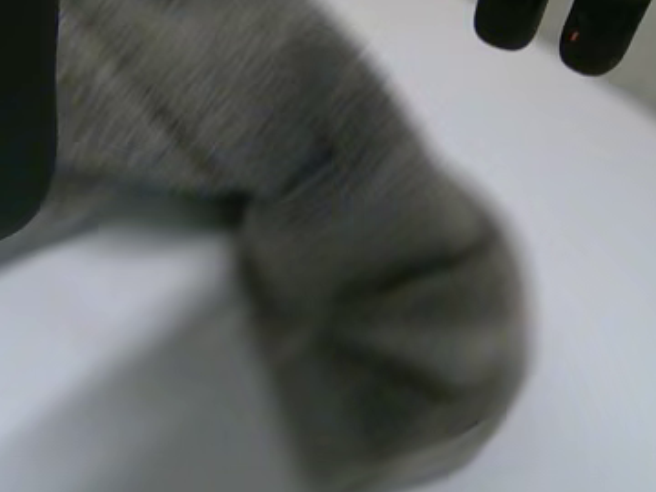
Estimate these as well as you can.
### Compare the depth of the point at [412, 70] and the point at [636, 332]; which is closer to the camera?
the point at [636, 332]

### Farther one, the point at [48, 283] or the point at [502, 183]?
the point at [502, 183]

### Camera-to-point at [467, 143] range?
approx. 19.3 inches

